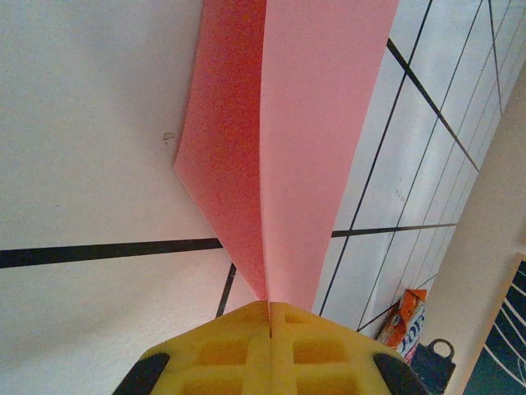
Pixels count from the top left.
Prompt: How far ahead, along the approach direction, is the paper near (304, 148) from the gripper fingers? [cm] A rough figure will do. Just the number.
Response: 5

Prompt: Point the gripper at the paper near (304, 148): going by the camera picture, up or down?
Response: up

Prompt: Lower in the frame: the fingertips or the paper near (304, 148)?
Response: the fingertips

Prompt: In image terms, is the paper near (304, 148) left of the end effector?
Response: no

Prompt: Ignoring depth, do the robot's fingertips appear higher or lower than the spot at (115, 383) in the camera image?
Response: higher

